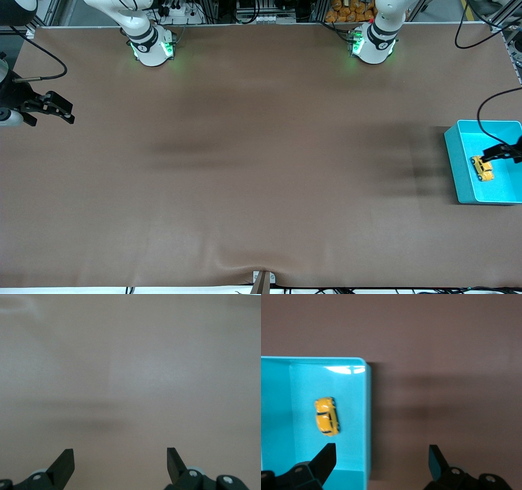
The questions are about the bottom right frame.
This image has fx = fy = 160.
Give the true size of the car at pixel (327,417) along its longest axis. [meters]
0.103 m
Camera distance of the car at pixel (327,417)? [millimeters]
398 mm
